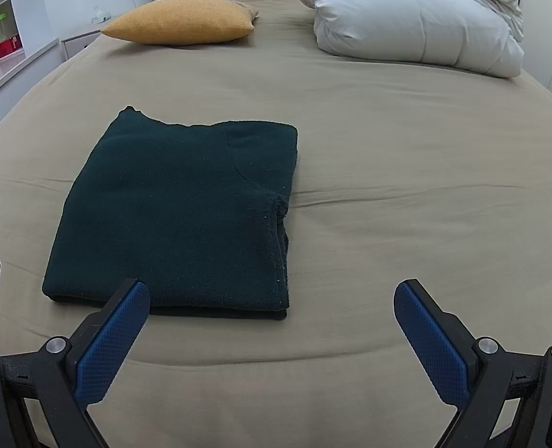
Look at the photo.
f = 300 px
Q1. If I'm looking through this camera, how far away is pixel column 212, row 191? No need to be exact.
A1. 29 cm

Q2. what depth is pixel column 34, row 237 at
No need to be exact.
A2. 25 cm

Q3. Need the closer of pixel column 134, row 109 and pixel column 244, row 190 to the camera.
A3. pixel column 244, row 190

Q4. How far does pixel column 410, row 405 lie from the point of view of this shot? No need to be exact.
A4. 17 cm

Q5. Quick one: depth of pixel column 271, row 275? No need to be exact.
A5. 23 cm

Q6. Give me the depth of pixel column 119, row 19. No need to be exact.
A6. 54 cm

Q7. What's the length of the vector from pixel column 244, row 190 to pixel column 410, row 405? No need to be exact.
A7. 24 cm

